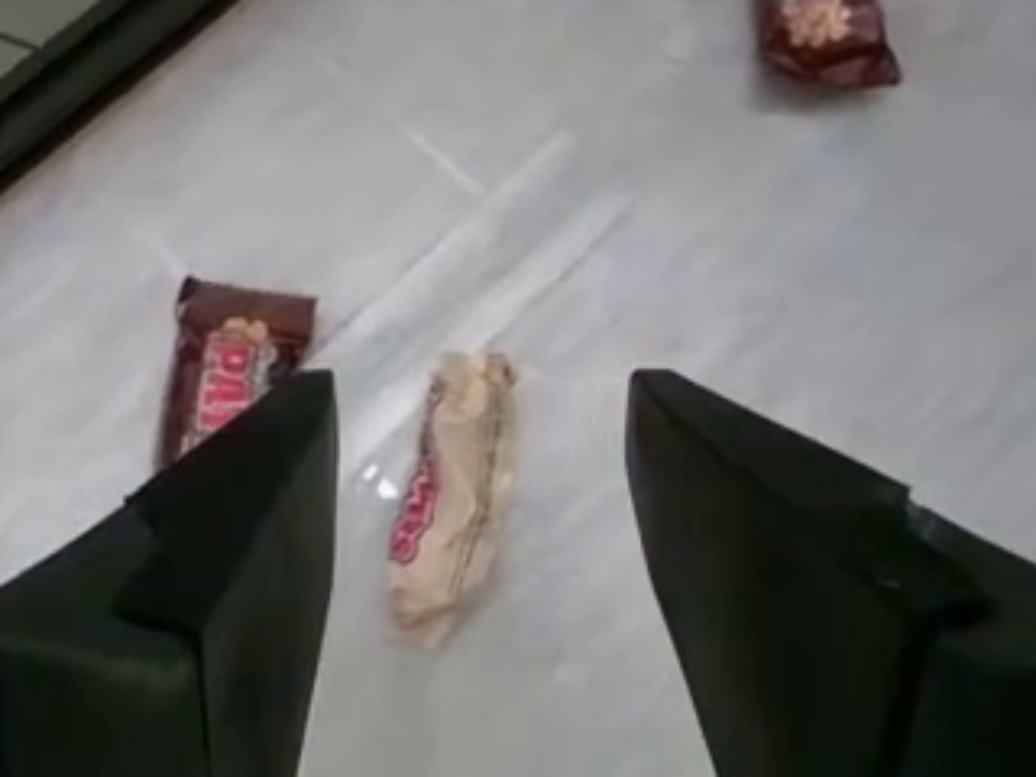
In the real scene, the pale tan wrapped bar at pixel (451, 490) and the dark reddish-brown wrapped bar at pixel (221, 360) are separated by 2.8in, point to point.
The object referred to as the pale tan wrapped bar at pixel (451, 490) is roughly 3.1in long.
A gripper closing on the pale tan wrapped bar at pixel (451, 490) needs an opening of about 1.0in.
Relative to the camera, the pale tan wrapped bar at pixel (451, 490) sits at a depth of 11.0in.
